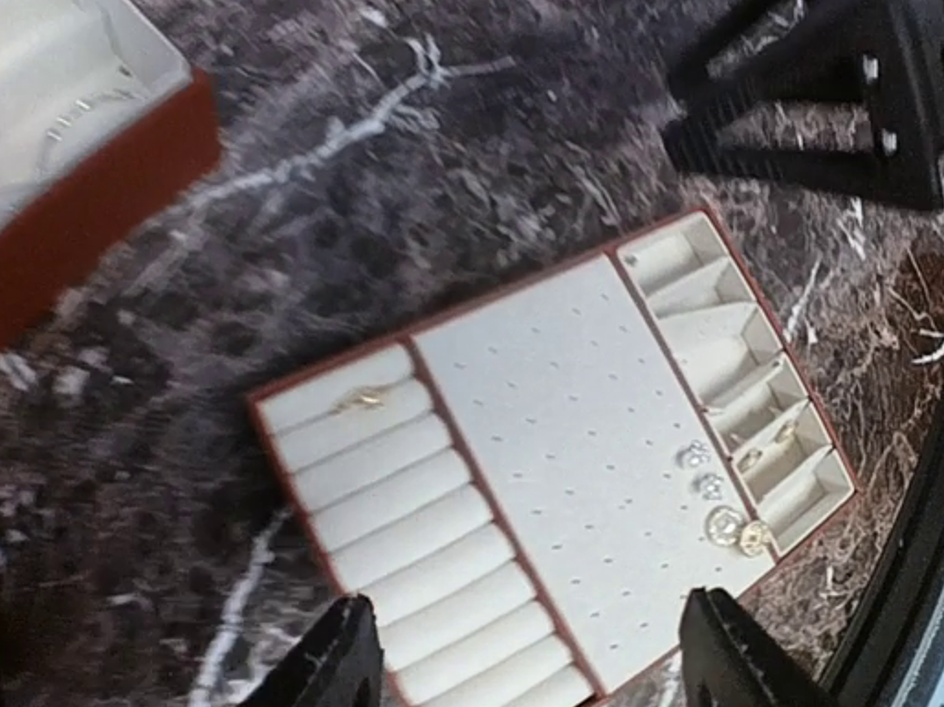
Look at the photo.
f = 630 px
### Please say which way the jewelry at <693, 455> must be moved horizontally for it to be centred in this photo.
left

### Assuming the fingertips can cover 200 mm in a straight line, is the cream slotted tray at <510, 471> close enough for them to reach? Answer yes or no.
Yes

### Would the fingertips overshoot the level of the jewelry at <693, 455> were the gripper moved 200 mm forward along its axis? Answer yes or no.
Yes

